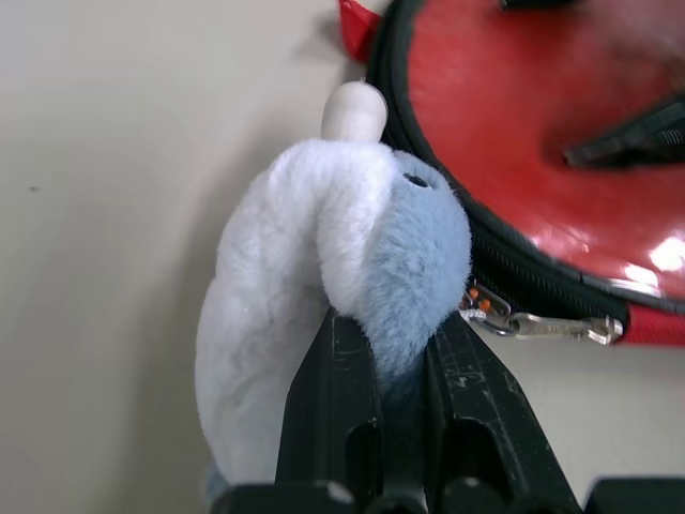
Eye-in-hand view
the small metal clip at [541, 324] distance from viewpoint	11.9 centimetres
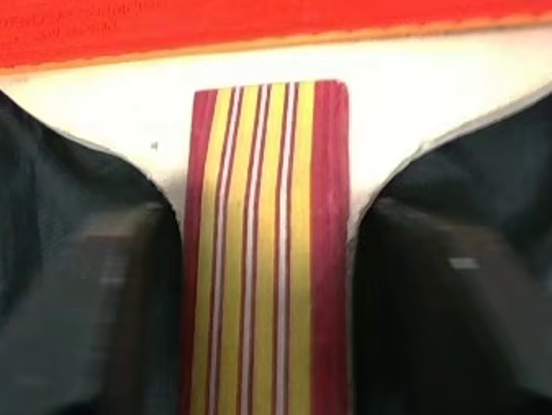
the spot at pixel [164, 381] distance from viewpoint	8.3 centimetres
